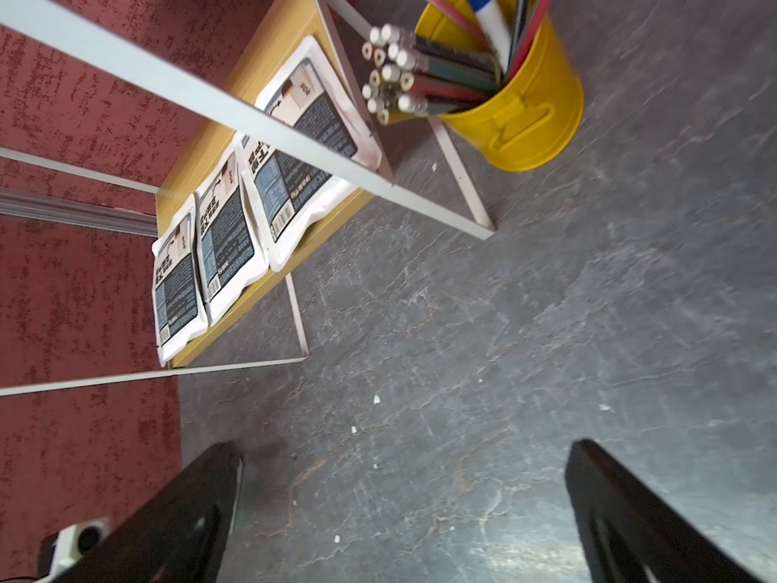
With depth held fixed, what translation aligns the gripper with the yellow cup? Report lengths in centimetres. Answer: 8.4 to the right, 6.1 up
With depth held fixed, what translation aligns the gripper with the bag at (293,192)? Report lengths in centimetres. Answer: 6.6 to the left, 2.7 up
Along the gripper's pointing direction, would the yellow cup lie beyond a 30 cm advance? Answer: No.
